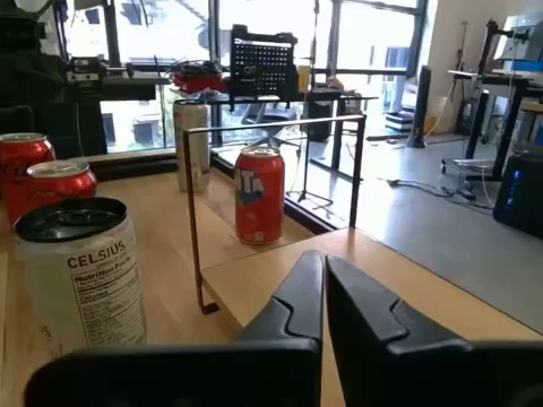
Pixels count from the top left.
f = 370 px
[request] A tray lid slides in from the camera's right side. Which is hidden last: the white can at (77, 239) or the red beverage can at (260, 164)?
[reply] the white can
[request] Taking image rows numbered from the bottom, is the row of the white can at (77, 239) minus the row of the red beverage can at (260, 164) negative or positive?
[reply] negative
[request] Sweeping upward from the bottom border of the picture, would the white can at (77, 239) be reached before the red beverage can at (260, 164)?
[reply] yes
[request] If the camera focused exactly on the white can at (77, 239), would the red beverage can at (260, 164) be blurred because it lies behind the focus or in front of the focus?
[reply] behind the focus
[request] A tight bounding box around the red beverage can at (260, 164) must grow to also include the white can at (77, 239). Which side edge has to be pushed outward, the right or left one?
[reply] left
